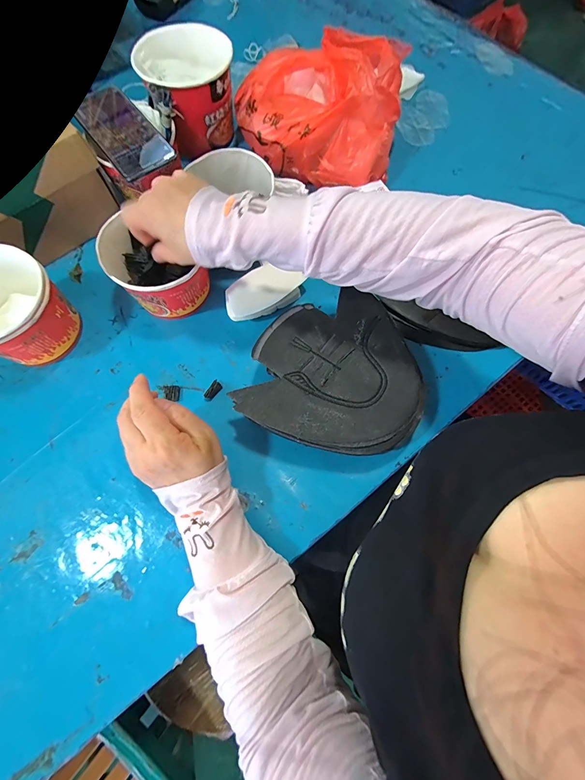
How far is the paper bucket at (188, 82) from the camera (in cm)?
48.6
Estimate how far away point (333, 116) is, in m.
0.401
